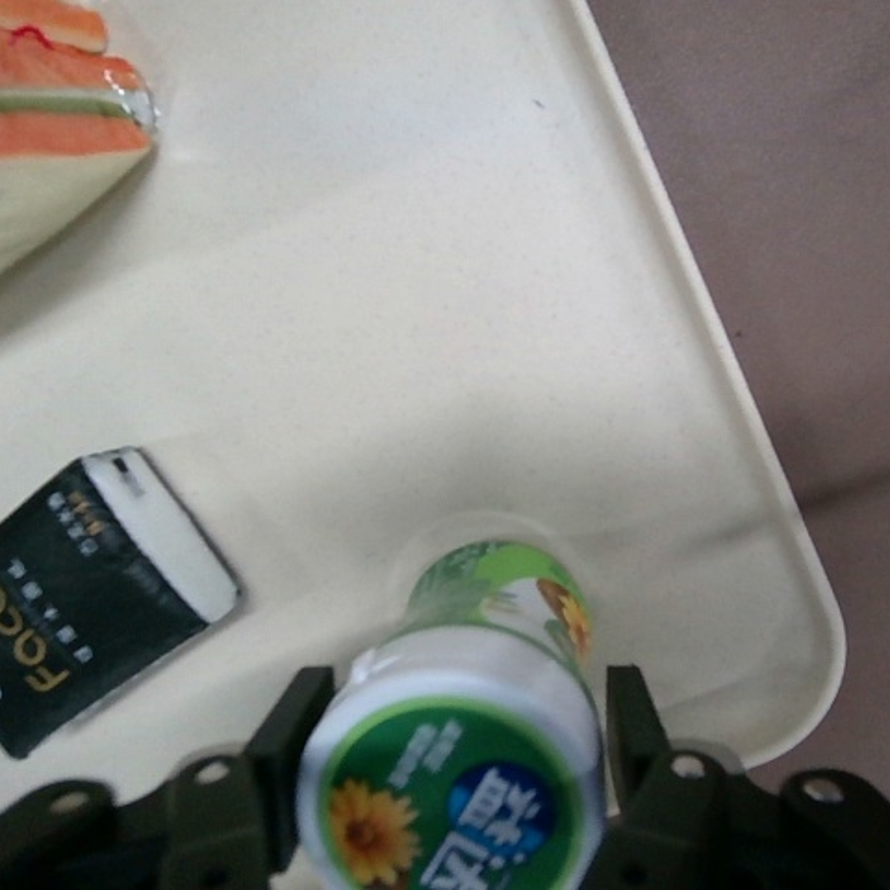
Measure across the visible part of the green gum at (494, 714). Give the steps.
Real size ≈ 4.7 cm
Endpoints: (325, 714), (596, 714)
Size in the image = 596 − 325 = 271 px
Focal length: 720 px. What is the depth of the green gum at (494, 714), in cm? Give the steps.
Depth = focal length × real size ÷ size in the image = 720 × 4.7 ÷ 271 = 12.5 cm
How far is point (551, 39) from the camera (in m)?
0.18
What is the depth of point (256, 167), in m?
0.19
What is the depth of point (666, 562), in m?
0.20
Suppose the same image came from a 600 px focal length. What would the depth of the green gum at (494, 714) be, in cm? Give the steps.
Depth = focal length × real size ÷ size in the image = 600 × 4.7 ÷ 271 = 10.4 cm
